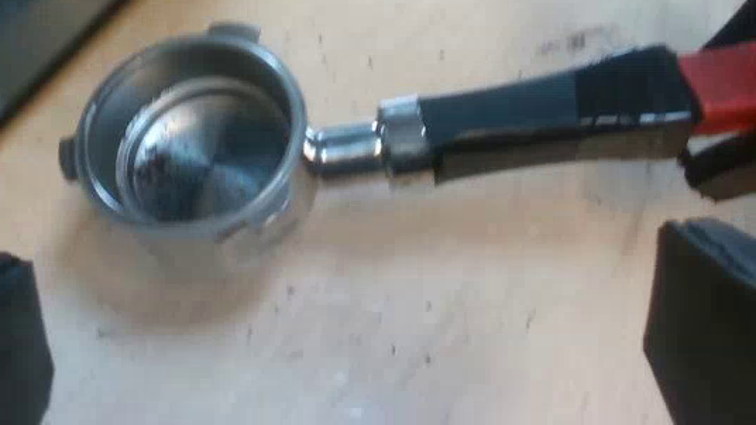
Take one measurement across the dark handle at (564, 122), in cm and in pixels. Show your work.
Real size ~ 7.0 cm
Opposite edges: (432, 153), (692, 94)
Size in pixels = sqrt((692 - 432)**2 + (153 - 94)**2) = 267 px
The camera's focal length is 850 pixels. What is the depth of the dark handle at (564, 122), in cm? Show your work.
Distance = focal length * real size / size in pixels = 850 * 7.0 / 267 = 22.3 cm
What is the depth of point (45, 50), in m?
0.285
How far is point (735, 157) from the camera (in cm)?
23.8
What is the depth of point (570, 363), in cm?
26.9
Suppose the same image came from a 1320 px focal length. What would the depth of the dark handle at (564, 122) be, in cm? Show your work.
Distance = focal length * real size / size in pixels = 1320 * 7.0 / 267 = 34.6 cm
